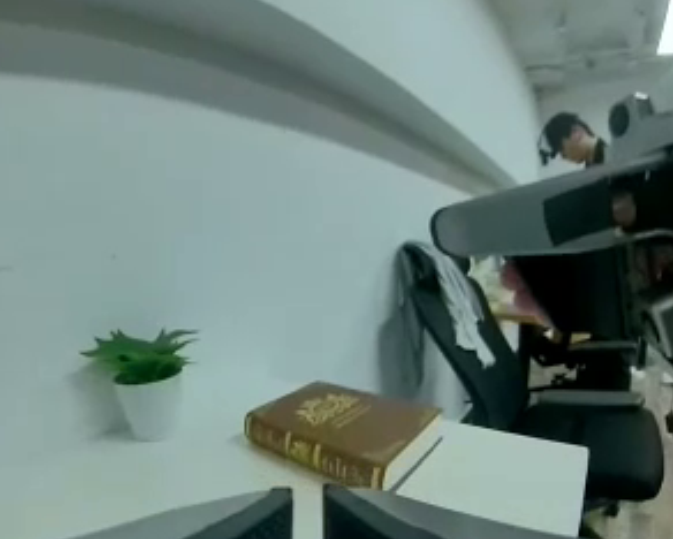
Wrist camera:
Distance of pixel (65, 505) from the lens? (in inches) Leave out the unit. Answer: 11.0
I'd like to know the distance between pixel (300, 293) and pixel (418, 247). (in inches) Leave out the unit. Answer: 20.2
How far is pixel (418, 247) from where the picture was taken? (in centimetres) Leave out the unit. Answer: 117.5
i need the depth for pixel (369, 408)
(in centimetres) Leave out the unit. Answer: 45.5
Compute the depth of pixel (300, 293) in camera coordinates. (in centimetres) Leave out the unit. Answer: 83.2
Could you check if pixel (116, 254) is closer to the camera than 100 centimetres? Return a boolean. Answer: True
